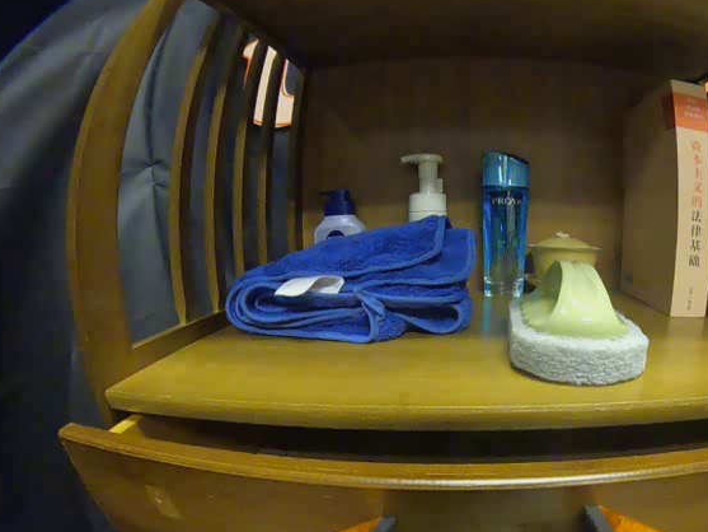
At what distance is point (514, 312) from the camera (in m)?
0.250

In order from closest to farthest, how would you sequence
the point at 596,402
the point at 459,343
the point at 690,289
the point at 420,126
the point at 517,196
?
1. the point at 596,402
2. the point at 459,343
3. the point at 690,289
4. the point at 517,196
5. the point at 420,126

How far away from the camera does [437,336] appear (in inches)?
11.06

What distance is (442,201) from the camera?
48.2 centimetres

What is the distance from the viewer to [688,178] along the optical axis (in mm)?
286

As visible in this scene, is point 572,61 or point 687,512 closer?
point 687,512

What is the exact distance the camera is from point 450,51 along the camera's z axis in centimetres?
48.7

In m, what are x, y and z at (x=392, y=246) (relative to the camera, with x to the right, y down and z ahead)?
(0.029, -0.018, 0.329)

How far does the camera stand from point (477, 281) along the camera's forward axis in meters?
0.486

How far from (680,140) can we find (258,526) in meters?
0.451

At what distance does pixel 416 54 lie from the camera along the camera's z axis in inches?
19.80

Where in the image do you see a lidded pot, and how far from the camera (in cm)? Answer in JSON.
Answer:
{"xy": [561, 251], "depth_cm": 40.1}

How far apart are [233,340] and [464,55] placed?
1.598ft

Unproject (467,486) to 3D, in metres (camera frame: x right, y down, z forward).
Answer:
(0.033, 0.079, 0.110)

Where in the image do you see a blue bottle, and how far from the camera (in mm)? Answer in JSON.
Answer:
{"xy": [503, 219], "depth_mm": 441}

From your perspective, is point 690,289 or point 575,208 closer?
point 690,289

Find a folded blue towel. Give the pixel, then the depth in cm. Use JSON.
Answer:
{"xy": [355, 283], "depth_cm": 29.9}

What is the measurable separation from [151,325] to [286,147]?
1.880 ft

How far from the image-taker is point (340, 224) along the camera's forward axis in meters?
0.495

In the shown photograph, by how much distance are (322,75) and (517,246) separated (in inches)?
15.34
